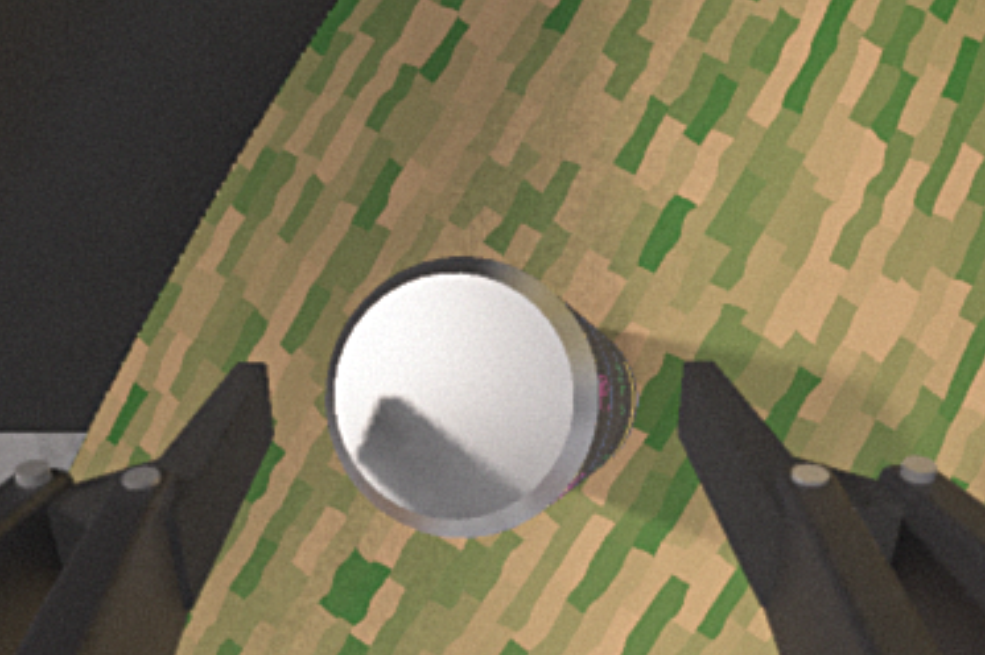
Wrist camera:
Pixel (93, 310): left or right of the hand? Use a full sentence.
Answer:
To center on pixel (93, 310), the arm must translate left.
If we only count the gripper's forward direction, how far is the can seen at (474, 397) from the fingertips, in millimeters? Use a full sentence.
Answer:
The gripper's remaining advance to be level with the can seen at (474, 397) is 12 millimeters.
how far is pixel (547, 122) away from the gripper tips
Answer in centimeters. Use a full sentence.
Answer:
The distance separating pixel (547, 122) from the fingertips is 18 centimeters.
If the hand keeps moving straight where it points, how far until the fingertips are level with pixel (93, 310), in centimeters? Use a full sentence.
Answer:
The fingertips would draw even with pixel (93, 310) after a forward move of 29 centimeters.
